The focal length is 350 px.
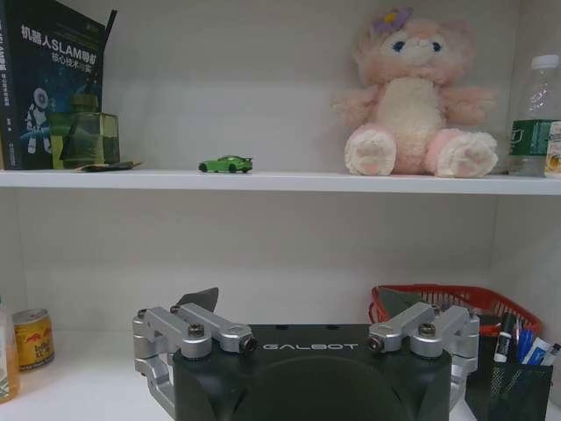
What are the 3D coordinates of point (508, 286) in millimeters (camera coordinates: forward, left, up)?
(638, -424, -133)

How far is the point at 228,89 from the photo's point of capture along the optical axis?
2.108 ft

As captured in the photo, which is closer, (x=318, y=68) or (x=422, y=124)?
(x=422, y=124)

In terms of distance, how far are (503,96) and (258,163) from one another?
0.479 meters

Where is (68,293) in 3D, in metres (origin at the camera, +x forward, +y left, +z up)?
(0.714, 0.445, -0.164)

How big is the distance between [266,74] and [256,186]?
0.991 ft

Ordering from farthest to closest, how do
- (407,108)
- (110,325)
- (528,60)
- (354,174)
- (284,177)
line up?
(110,325), (528,60), (407,108), (354,174), (284,177)

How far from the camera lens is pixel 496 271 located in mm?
677

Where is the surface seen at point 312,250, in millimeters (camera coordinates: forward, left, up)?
(694, -62, -71)

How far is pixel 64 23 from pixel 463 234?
80.2 cm

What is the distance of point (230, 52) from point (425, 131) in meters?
0.373

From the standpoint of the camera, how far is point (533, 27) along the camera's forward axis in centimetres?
58.6

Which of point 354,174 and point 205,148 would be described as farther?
point 205,148

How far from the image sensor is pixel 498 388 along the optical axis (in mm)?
455

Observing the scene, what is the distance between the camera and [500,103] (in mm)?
642

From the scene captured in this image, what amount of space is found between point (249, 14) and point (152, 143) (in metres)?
0.298

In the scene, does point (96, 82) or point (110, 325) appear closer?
point (96, 82)

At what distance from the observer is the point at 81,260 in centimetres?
70.2

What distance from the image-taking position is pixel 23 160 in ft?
1.602

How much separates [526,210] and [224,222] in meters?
0.549

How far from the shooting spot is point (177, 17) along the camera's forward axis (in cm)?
62.1

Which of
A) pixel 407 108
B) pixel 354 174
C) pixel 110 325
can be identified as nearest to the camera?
pixel 354 174

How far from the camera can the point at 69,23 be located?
55.0 centimetres
